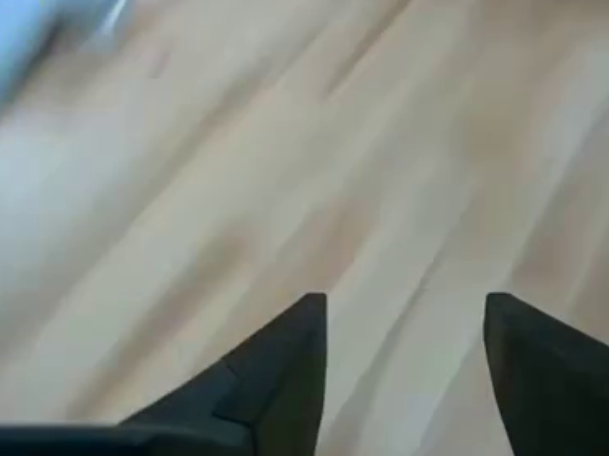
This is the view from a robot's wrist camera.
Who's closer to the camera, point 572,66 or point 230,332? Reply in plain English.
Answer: Comparing how far point 572,66 and point 230,332 are from the camera, the nearer is point 230,332.
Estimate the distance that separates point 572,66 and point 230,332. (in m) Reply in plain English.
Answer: A straight line from point 572,66 to point 230,332 would be 0.335 meters long.
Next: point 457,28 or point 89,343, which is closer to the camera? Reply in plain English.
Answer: Weighing point 457,28 against point 89,343 for camera distance, the nearer is point 89,343.
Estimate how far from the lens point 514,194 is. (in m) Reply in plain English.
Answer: The z-distance from the camera to point 514,194 is 0.362 meters.
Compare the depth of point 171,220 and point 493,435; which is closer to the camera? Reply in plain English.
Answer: Of point 171,220 and point 493,435, the shallower in depth is point 493,435.
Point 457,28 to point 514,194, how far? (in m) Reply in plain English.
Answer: Taking depth into account, point 457,28 and point 514,194 are 0.159 meters apart.
